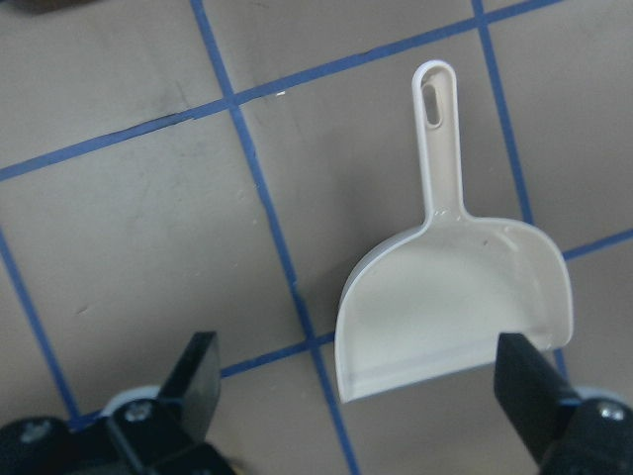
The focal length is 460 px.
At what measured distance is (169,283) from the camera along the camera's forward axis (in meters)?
0.433

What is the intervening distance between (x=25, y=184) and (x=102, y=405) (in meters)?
0.219

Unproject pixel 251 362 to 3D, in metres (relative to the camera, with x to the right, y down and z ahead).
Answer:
(-0.067, 0.123, 0.444)

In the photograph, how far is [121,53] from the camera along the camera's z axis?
0.406 m

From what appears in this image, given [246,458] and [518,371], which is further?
[246,458]

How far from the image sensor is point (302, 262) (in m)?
0.437

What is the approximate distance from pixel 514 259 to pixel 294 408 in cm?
25.9

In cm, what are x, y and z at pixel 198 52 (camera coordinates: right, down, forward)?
(-11.0, -16.4, 41.0)

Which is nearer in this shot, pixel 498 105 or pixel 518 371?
pixel 518 371

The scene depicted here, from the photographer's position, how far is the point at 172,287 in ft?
1.421

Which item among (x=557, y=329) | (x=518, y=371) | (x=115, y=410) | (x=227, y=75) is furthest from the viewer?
(x=557, y=329)

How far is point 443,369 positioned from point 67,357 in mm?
361

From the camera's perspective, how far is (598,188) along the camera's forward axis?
0.448 m

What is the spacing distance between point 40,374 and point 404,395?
0.351 m

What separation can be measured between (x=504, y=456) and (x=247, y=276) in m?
0.322

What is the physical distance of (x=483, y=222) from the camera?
17.18 inches

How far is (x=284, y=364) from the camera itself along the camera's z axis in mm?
446

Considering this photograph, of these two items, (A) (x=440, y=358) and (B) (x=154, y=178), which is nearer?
(B) (x=154, y=178)

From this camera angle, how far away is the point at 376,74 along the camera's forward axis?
42.1 centimetres

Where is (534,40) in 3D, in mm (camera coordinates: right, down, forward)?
(201, -184, 428)

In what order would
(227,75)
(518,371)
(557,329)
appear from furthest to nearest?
(557,329)
(227,75)
(518,371)

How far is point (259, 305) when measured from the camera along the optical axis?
1.441ft

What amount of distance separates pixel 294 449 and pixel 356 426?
0.066 meters
